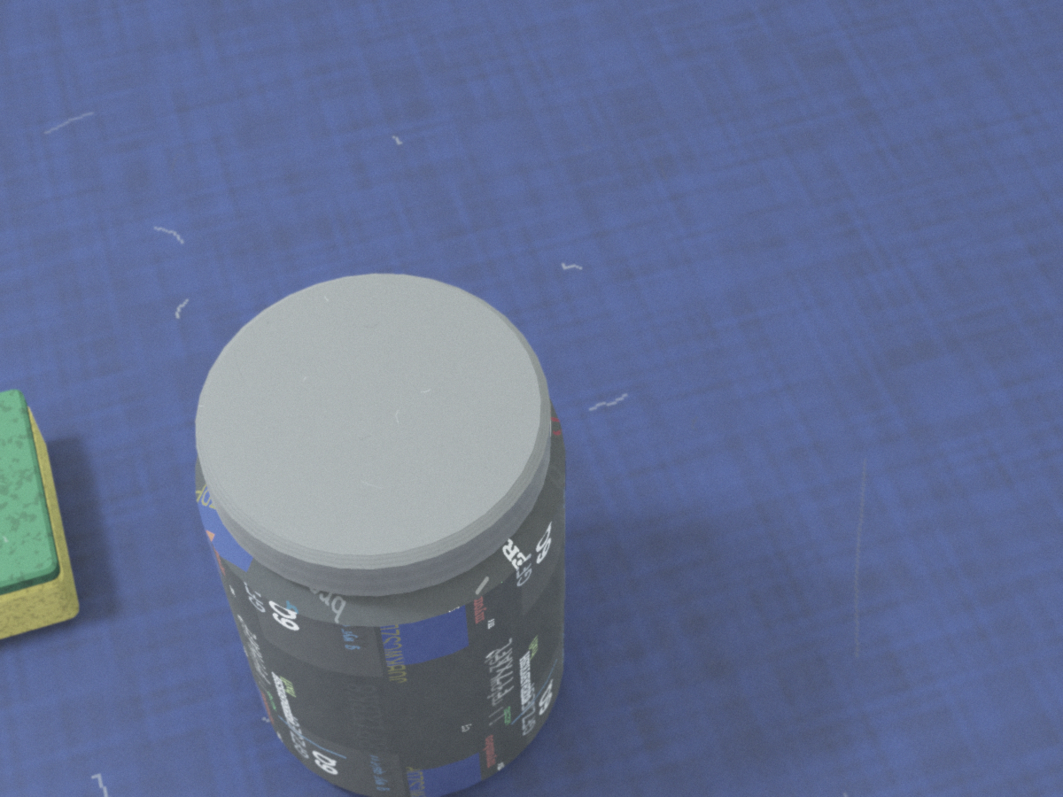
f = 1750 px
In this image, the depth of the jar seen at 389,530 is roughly 34 cm.
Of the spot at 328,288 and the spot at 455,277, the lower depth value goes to the spot at 328,288.
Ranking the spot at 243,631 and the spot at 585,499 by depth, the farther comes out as the spot at 585,499.
